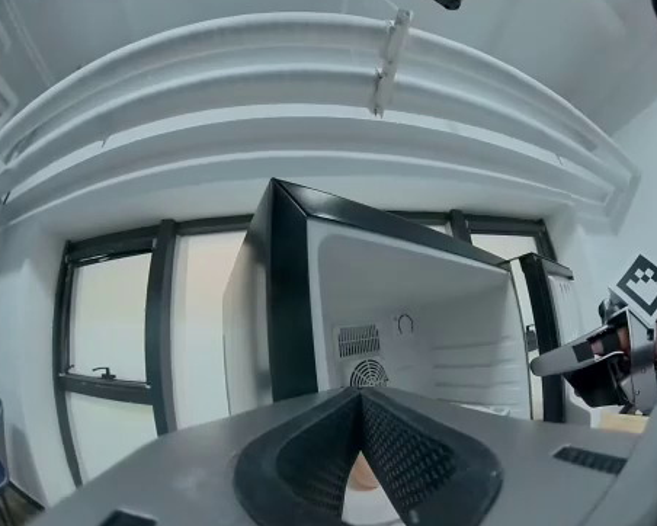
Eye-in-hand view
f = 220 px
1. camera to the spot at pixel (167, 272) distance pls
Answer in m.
Somewhere near 1.042 meters.
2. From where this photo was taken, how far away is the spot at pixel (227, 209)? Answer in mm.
Roughly 1103 millimeters from the viewpoint.
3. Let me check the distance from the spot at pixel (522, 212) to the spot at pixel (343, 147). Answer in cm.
Around 132.6 centimeters, point to point.
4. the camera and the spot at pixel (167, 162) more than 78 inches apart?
no
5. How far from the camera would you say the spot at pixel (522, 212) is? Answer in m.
The camera is 1.202 meters from the spot at pixel (522, 212).
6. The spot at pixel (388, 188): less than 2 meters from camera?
yes
